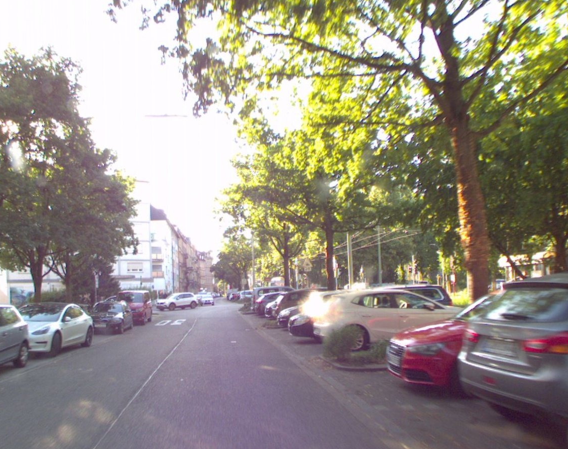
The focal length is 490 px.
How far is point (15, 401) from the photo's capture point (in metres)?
6.38

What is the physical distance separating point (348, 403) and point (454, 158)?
6.29 m

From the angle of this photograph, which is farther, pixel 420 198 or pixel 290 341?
pixel 420 198

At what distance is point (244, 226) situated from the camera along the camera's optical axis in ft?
122

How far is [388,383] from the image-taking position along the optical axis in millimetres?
7588

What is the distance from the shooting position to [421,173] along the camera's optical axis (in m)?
18.1

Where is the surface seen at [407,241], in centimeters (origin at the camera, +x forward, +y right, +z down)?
(6955, 1589, 258)

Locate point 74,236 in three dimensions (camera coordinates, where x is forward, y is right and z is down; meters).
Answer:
(25.55, -11.67, 0.60)

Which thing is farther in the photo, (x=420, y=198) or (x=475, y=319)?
(x=420, y=198)

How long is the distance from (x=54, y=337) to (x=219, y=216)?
2302 centimetres

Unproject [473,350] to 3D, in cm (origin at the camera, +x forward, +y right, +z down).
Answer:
(530, 191, 132)

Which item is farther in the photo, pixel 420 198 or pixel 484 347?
pixel 420 198

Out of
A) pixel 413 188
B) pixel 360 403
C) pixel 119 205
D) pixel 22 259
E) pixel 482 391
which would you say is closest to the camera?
pixel 482 391

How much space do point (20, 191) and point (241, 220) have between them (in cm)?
1594

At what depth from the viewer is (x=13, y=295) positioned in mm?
58497

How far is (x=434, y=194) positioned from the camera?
17.7 meters

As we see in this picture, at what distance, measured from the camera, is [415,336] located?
7.09m

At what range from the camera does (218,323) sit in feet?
84.1

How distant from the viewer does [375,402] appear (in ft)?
20.7

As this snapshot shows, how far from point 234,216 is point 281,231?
3.44 m

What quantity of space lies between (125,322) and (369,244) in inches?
1941

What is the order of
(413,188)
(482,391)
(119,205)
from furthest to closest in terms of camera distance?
(119,205) > (413,188) > (482,391)

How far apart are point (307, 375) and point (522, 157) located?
1076cm
